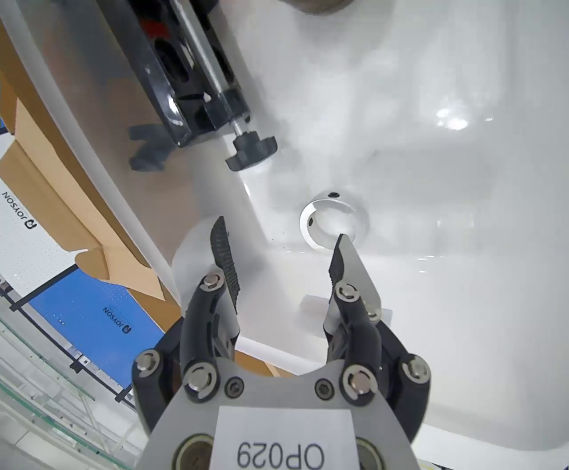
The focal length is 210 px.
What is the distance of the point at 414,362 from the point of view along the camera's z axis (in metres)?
0.07

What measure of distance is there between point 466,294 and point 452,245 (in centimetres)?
4.4

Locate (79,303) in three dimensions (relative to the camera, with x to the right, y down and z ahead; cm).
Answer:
(-170.3, 59.1, 177.4)

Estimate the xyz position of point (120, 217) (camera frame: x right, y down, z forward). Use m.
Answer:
(-0.089, -0.011, 0.121)

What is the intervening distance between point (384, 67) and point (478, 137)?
0.06 metres

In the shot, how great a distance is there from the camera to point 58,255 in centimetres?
166.9

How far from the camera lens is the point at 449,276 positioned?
0.471 ft

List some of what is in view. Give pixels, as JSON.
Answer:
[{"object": "silver ring", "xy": [332, 217]}]

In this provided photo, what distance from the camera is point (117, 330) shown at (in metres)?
2.00

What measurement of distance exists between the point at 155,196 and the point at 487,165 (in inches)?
7.43

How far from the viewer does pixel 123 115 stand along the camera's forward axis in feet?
0.39

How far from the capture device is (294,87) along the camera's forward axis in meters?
0.13

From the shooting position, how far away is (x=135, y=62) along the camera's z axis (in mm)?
99

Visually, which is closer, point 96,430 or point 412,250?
point 412,250

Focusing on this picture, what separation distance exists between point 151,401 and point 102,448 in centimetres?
566.5

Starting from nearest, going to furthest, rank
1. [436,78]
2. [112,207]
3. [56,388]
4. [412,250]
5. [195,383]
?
[195,383] → [436,78] → [112,207] → [412,250] → [56,388]

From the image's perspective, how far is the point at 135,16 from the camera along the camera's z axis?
8.9cm

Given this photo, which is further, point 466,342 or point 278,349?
point 466,342
